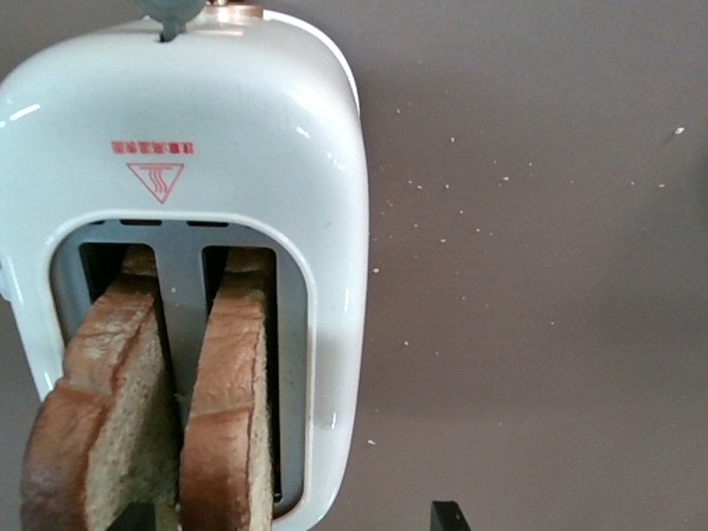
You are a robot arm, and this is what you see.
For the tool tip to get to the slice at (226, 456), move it 1.7 cm to the left, 2.5 cm up and 1.6 cm back.
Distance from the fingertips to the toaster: 11.6 cm.
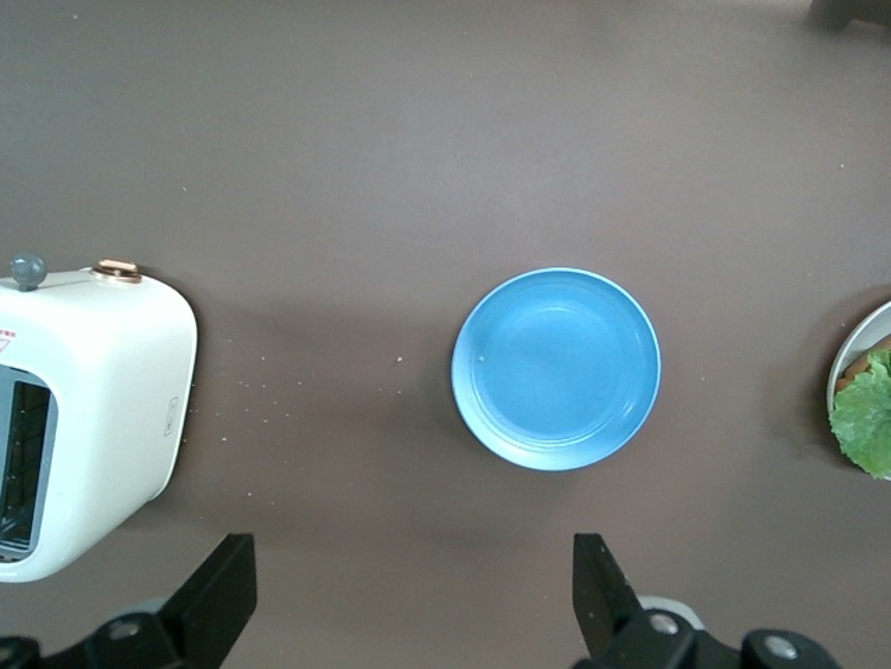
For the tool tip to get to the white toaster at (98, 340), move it 24.2 cm to the left, 4.3 cm up and 22.3 cm forward.
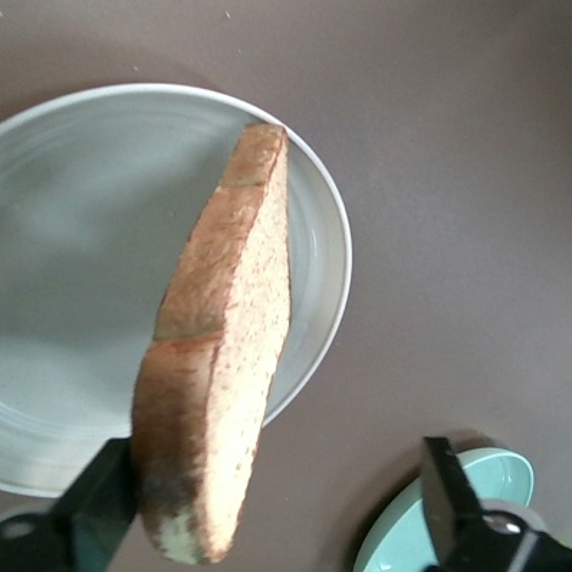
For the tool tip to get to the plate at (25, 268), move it 10.8 cm to the left, 4.7 cm up and 6.6 cm forward.
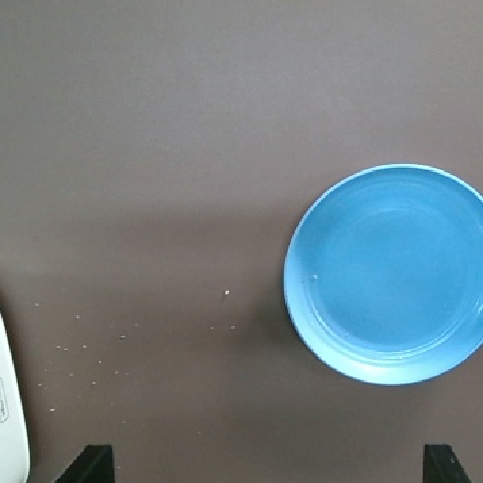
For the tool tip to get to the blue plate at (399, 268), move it 9.7 cm to the right, 2.5 cm up and 31.2 cm forward.
